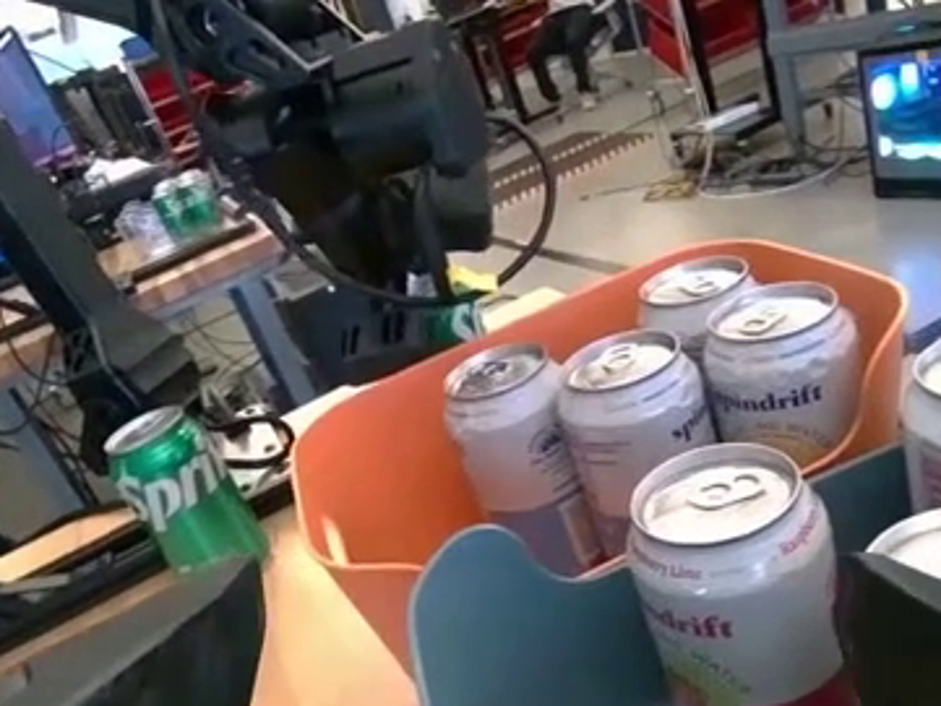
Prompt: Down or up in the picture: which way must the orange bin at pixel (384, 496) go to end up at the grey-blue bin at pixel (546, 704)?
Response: down

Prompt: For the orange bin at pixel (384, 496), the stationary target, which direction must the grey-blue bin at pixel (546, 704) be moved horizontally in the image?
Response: left

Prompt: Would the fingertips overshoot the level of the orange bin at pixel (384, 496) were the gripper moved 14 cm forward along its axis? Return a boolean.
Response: False

